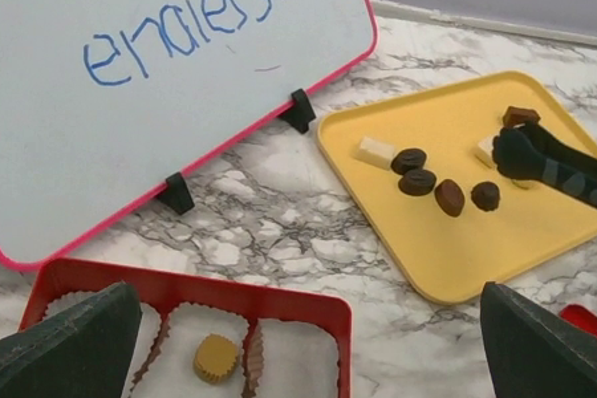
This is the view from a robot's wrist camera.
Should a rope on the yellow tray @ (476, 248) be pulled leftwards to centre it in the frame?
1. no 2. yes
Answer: 2
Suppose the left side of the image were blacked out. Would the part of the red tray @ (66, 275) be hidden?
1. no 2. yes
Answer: 2
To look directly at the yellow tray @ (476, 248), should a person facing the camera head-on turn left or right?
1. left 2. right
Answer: 1
